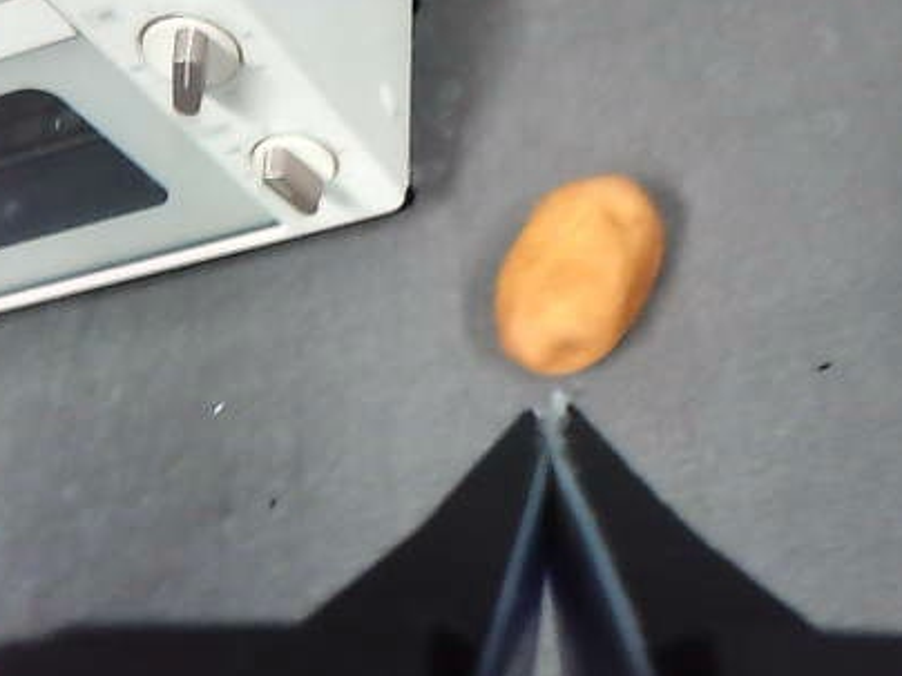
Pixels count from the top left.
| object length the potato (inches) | 3.6 |
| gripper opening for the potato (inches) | 2.4 |
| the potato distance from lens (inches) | 15.8 |
